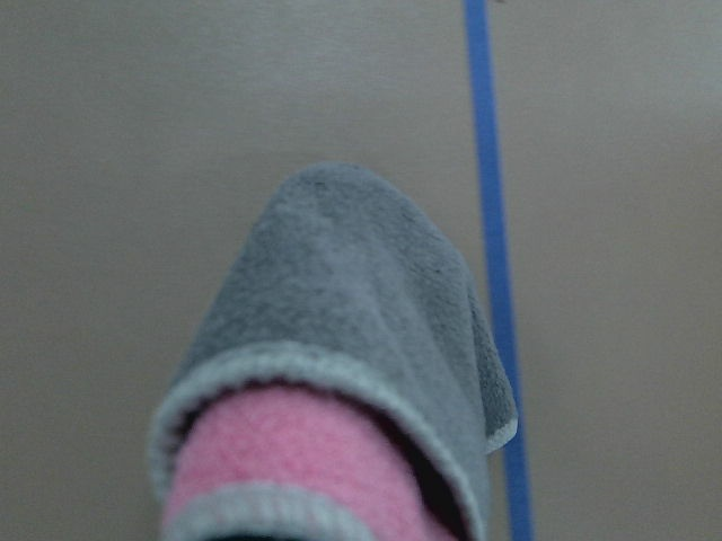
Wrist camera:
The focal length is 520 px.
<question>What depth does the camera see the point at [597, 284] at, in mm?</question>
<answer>About 220 millimeters.</answer>
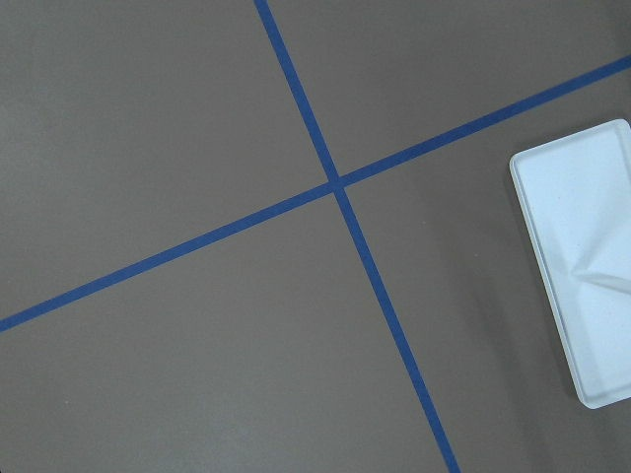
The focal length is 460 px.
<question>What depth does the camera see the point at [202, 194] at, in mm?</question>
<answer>About 410 millimeters.</answer>
